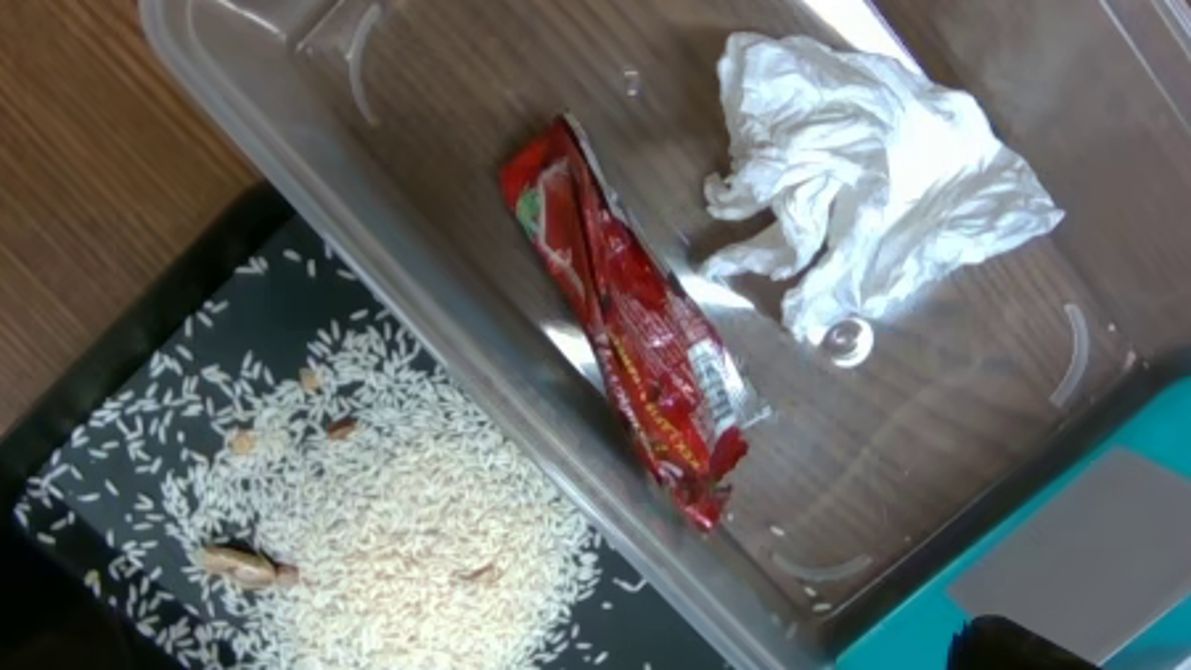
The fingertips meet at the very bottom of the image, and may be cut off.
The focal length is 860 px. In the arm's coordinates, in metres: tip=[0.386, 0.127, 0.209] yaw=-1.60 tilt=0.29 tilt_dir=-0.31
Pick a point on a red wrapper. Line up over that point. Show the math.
Red wrapper: at (678, 393)
Going straight down, the gripper lands at: (501, 391)
Gap right in the picture ≈ 0.061 m
Gap up in the picture ≈ -0.016 m
Picture right, in the arm's axes = (cos(yaw), sin(yaw)) = (cos(-1.60), sin(-1.60)) = (-0.029, -1.000)
Picture up, in the arm's axes = (-sin(yaw), cos(yaw)) = (1.000, -0.029)
Move = gap right × picture right + gap up × picture up = 0.061 × (-0.029, -1.000) + (-0.016) × (1.000, -0.029) = (-0.018, -0.061) m
Goal = tip + move = (0.386, 0.127) + (-0.018, -0.061) = (0.368, 0.066) m
Length of the move = √((-0.018)² + (-0.061)²) = 0.064 m
Lined up before the move (within 0.02 m)? 0.064 ≥ 0.02, so no
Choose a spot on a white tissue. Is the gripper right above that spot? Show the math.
White tissue: at (885, 173)
Going straight down, the gripper lands at: (501, 391)
Gap right in the picture ≈ 0.110 m
Gap up in the picture ≈ 0.056 m
Picture right, in the arm's axes = (cos(yaw), sin(yaw)) = (cos(-1.60), sin(-1.60)) = (-0.029, -1.000)
Picture up, in the arm's axes = (-sin(yaw), cos(yaw)) = (1.000, -0.029)
Move = gap right × picture right + gap up × picture up = 0.110 × (-0.029, -1.000) + 0.056 × (1.000, -0.029) = (0.053, -0.112) m
Goal = tip + move = (0.386, 0.127) + (0.053, -0.112) = (0.439, 0.015) m
Length of the move = √(0.053² + (-0.112)²) = 0.124 m
Lined up (within 0.02 m)? 0.124 ≥ 0.02, so no
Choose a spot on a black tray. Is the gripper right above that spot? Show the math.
Black tray: at (6, 568)
Going straight down, the gripper lands at: (501, 391)
Gap right in the picture ≈ -0.171 m
Gap up in the picture ≈ -0.081 m
Picture right, in the arm's axes = (cos(yaw), sin(yaw)) = (cos(-1.60), sin(-1.60)) = (-0.029, -1.000)
Picture up, in the arm's axes = (-sin(yaw), cos(yaw)) = (1.000, -0.029)
Move = gap right × picture right + gap up × picture up = -0.171 × (-0.029, -1.000) + (-0.081) × (1.000, -0.029) = (-0.076, 0.173) m
Goal = tip + move = (0.386, 0.127) + (-0.076, 0.173) = (0.310, 0.300) m
Length of the move = √((-0.076)² + 0.173²) = 0.189 m
Lined up (within 0.02 m)? 0.189 ≥ 0.02, so no
